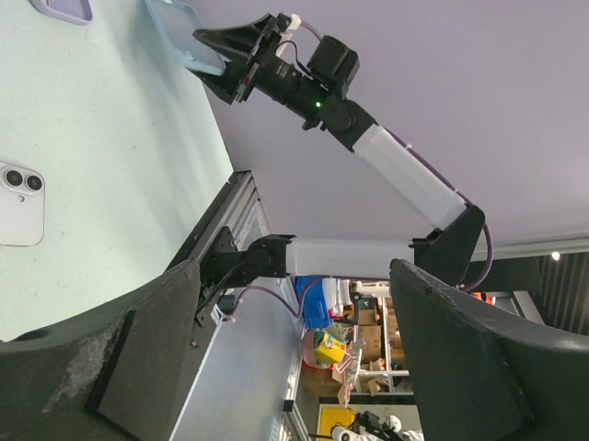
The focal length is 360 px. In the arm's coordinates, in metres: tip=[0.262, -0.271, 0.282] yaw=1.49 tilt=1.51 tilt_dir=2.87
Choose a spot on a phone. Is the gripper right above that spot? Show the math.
Phone: pixel (21, 184)
Going straight down, the gripper lands: left of the image
Offset right in the image ~ 0.043 m
Offset up in the image ~ 0.127 m
Image right, in the arm's axes = (cos(yaw), sin(yaw)) = (cos(1.49), sin(1.49)) = (0.081, 0.997)
Image up, in the arm's axes = (-sin(yaw), cos(yaw)) = (-0.997, 0.081)
Move = offset right * image right + offset up * image up = 0.043 * (0.081, 0.997) + 0.127 * (-0.997, 0.081) = (-0.123, 0.053) m
Target = tip + move = (0.262, -0.271) + (-0.123, 0.053) = (0.139, -0.218) m
Distance to move = sqrt((-0.123)**2 + 0.053**2) = 0.134 m
Lined up (within 0.02 m)? 0.134 >= 0.02, so no
